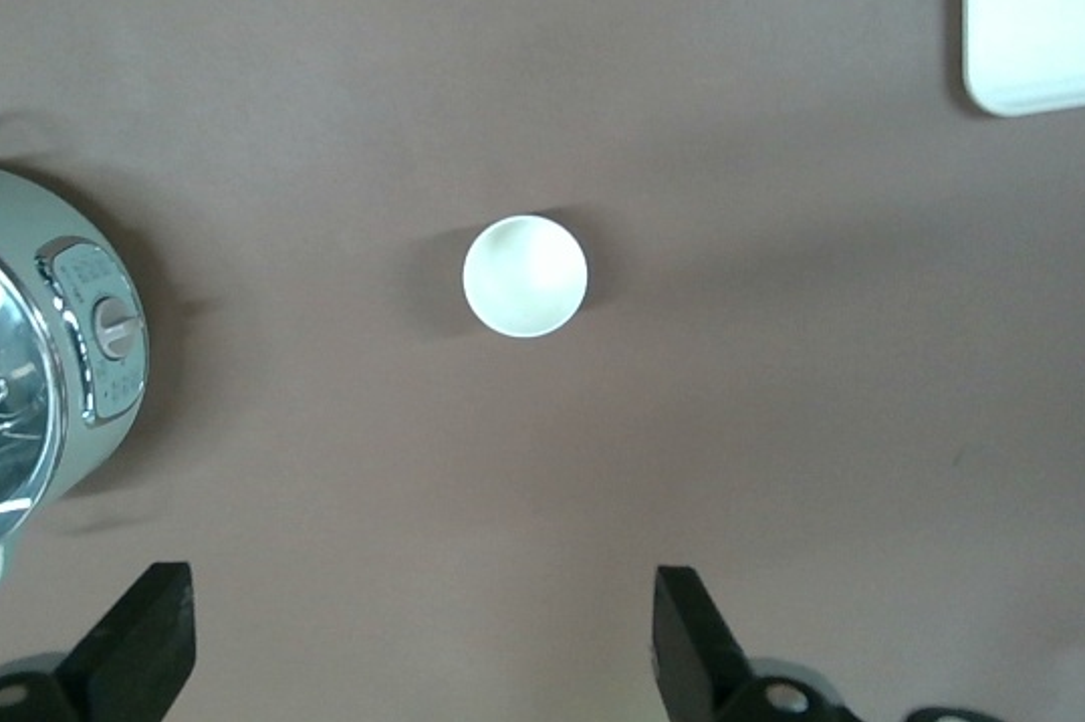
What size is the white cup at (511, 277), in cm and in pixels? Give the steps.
True size ~ 8.0 cm
Edges: (462, 277), (585, 277)
Apparent size = 585 - 462 = 123 px
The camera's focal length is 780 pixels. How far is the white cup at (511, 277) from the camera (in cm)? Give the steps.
Distance = focal length * true size / apparent size = 780 * 8.0 / 123 = 50.7 cm
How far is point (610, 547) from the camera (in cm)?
62.1
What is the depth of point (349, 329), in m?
0.585
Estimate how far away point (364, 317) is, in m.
0.582
